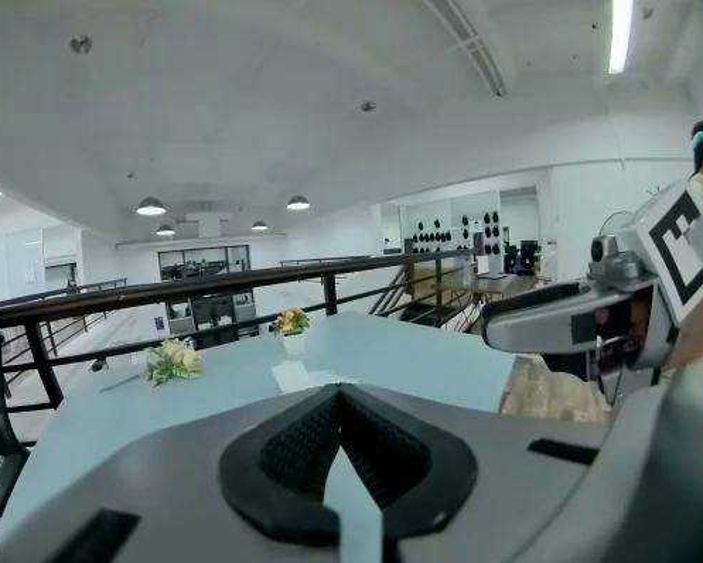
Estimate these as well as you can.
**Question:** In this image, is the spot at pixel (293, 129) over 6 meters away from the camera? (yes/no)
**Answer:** No

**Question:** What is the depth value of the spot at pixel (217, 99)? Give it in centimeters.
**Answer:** The depth is 209.3 centimeters.

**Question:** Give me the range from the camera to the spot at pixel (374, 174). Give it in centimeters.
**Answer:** Approximately 396.4 centimeters.

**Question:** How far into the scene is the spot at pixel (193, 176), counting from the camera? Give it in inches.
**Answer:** It's about 145.7 inches away.

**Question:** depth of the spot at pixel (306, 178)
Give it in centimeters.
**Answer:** Maybe 499.0 centimeters.

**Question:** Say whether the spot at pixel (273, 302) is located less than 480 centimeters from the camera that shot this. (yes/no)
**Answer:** No

